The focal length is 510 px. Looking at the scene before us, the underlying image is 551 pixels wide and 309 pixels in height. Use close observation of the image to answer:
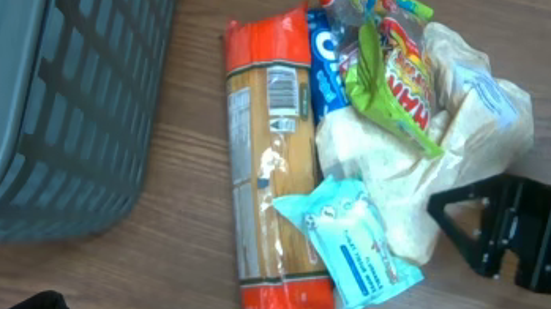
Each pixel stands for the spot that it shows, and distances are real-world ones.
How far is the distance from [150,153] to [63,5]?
233 mm

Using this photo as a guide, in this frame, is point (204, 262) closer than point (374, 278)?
No

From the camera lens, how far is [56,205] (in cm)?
30.9

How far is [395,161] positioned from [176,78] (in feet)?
0.736

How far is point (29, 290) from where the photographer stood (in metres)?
0.470

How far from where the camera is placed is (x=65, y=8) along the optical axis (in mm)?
266

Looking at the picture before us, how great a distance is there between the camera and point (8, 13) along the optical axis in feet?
0.770

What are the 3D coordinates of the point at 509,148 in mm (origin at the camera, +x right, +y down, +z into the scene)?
(209, -5, 438)

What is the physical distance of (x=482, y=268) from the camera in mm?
314

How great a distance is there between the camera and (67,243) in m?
0.476

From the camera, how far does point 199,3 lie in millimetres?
518

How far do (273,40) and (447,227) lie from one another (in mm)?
217

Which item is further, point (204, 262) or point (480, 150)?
point (204, 262)

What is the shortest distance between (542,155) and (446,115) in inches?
4.50

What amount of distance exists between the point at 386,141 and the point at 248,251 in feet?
0.470

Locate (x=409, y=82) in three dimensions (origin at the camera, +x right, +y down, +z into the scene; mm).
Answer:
(106, -56, 394)

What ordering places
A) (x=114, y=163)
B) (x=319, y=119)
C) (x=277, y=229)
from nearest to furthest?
1. (x=114, y=163)
2. (x=277, y=229)
3. (x=319, y=119)

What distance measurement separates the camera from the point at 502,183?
12.25 inches

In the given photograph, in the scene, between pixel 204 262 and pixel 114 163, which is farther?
pixel 204 262

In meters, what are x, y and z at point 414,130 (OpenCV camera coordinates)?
(0.110, -0.019, 0.396)

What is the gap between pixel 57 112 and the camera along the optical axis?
27.7 cm

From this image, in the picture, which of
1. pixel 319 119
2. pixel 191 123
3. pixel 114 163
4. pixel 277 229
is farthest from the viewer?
pixel 191 123

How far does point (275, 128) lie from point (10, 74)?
228 millimetres
